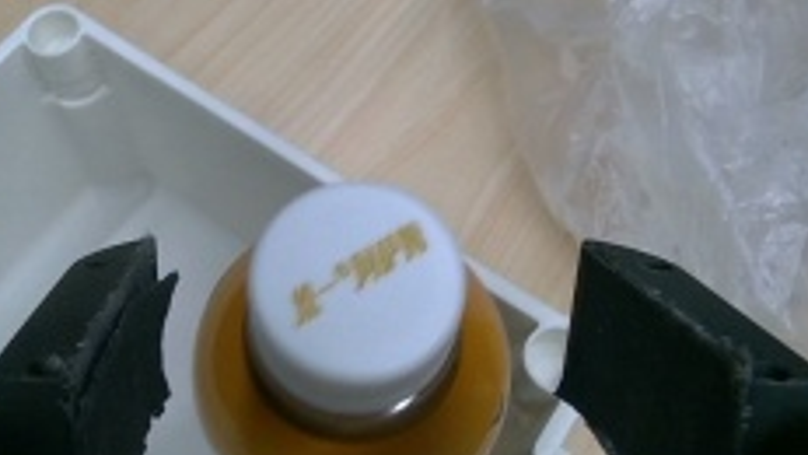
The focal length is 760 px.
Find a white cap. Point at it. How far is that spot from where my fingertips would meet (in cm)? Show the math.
Where the fingertips would meet: pixel (365, 299), depth ≈ 11.4 cm
White cap: pixel (355, 264), depth ≈ 10.2 cm
Forward = object depth − fingertip depth = 10.2 − 11.4 = -1.2 cm
Right of the fingertips ≈ -0.2 cm
Down from the fingertips ≈ -0.5 cm
Distance = √(forward² + right² + down²) = √((-1.2)² + (-0.2)² + (-0.5)²) = 1.3 cm
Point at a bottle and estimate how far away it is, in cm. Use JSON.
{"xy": [355, 362], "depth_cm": 9.8}
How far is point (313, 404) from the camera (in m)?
0.11
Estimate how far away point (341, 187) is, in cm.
10.7
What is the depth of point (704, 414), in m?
0.07
